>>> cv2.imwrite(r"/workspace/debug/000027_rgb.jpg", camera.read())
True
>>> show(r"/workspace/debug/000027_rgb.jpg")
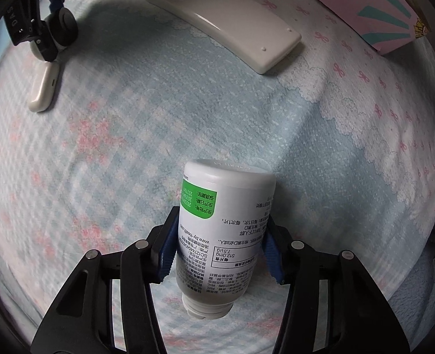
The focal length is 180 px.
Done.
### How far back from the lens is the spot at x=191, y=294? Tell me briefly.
Roughly 0.085 m from the viewpoint.

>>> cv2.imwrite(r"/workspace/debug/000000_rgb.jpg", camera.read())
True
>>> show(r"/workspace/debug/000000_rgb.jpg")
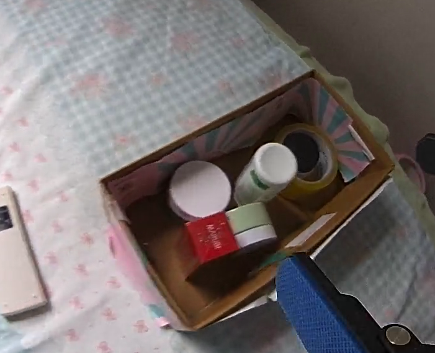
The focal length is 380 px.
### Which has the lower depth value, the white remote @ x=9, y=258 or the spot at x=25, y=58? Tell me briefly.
Closer: the white remote @ x=9, y=258

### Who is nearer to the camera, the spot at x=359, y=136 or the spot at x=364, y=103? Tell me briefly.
The spot at x=359, y=136 is nearer.

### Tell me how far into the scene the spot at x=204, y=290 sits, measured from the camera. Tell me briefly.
Looks like 0.435 m.

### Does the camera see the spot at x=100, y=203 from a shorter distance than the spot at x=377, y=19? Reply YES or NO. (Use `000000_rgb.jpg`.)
YES.

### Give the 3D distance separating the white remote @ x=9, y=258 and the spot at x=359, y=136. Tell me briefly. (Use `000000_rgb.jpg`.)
Estimated: 0.451 m.

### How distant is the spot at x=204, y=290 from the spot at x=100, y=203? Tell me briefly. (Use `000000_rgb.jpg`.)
It's about 0.164 m.

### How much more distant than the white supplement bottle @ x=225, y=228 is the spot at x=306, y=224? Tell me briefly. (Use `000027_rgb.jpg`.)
Something like 0.047 m.

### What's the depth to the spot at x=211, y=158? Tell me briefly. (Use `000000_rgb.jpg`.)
0.480 m or so.

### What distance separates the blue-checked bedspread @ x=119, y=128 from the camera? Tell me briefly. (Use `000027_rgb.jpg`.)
Depth: 0.116 m.

